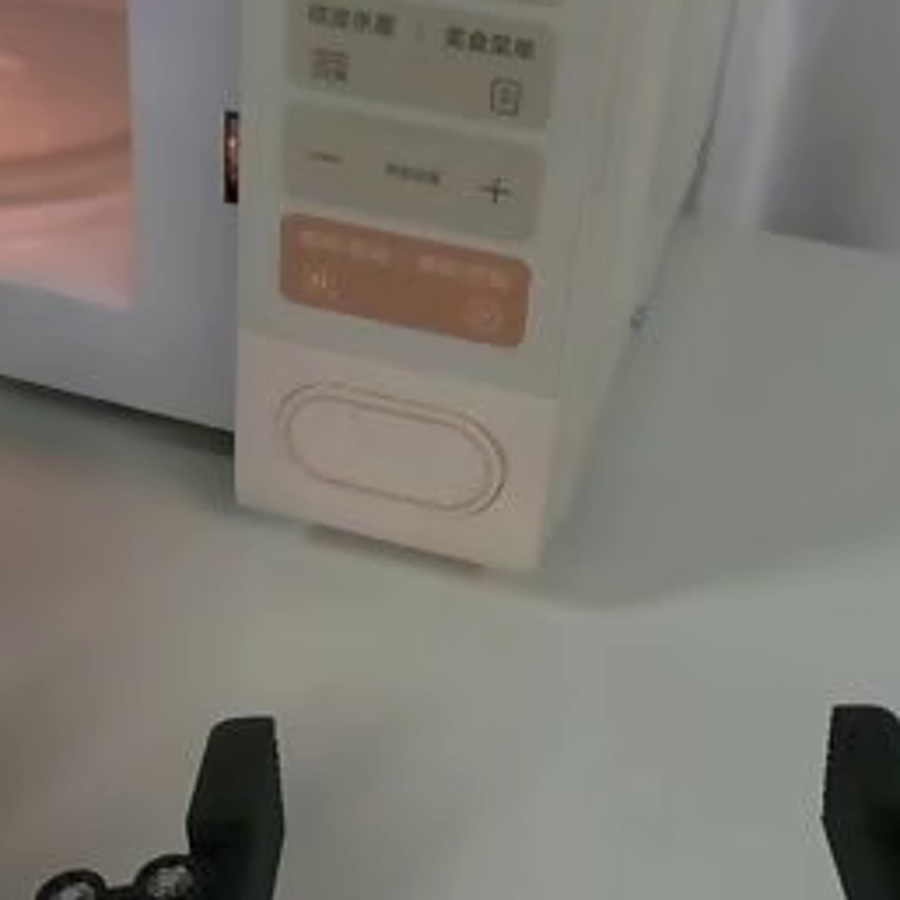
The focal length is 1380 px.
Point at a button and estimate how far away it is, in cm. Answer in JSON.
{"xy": [362, 442], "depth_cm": 33.9}
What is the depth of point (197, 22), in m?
0.30
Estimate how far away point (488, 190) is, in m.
0.30
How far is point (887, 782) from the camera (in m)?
0.16
